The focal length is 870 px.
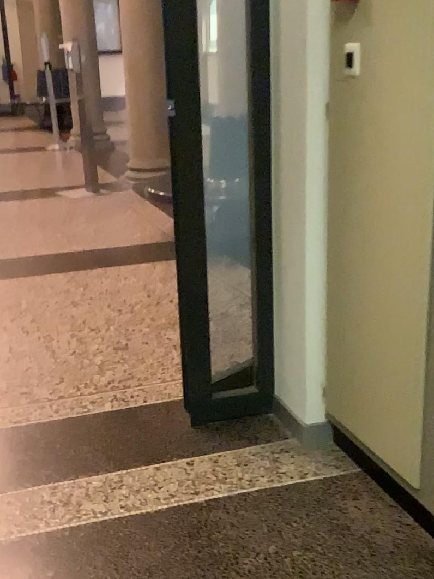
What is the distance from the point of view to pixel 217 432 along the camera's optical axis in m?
3.14

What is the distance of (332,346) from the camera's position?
2926mm

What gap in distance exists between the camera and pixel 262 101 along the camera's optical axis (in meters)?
2.98

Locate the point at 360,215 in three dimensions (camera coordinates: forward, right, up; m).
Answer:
(2.61, 0.43, 0.22)

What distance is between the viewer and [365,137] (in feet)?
8.28

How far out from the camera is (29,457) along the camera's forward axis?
3.01 m

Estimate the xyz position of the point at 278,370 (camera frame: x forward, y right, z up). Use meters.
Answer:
(3.24, 0.23, -0.31)

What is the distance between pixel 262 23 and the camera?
9.44 ft

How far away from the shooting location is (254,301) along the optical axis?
3211mm

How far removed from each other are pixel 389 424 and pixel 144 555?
2.70 ft

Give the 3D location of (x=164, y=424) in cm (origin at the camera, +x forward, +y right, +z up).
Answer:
(323, -20, -50)

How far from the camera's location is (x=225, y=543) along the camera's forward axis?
246 cm

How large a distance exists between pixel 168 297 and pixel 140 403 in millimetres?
1298

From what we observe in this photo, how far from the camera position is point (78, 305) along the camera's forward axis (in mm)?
4636
